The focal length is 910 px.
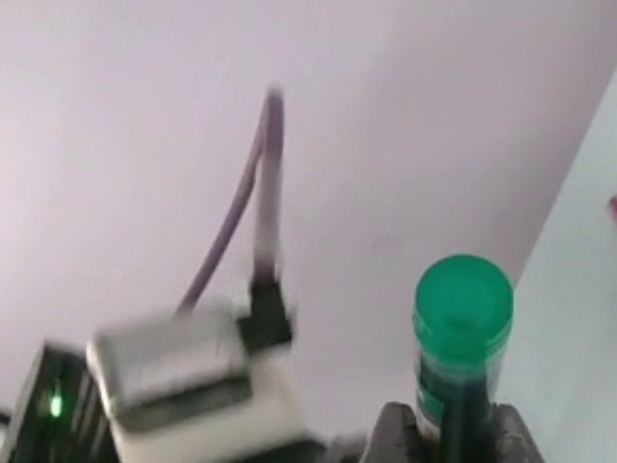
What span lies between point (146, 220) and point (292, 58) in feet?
0.679

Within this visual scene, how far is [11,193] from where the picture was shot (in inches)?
34.88

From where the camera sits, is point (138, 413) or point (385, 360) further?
point (385, 360)

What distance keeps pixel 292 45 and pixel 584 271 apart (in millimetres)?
336

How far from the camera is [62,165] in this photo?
881 mm

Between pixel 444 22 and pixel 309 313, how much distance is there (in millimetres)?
320

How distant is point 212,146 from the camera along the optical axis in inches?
34.91

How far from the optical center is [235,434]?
29.9 centimetres

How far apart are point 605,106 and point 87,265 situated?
511 mm

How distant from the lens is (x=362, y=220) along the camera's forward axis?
922mm

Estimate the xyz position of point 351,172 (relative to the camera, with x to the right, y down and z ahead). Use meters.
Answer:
(0.046, -0.057, 0.905)

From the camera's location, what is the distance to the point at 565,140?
910mm

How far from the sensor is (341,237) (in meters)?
0.926

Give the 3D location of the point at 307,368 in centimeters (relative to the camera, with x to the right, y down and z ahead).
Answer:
(0.2, 14.6, 96.9)

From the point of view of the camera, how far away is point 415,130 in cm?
89.6

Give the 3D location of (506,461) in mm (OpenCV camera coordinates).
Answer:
(24, 28, 108)

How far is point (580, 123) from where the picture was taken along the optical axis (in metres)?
0.906

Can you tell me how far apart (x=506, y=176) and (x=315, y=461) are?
0.669 m

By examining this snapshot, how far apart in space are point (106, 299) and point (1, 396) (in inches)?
5.75
